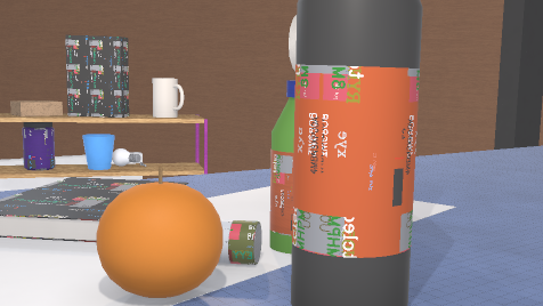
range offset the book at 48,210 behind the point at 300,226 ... 20.2 cm.
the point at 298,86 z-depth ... 40.9 cm.
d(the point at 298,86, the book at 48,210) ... 30.5 cm.
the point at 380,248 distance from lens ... 39.5 cm.
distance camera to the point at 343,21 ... 37.9 cm.
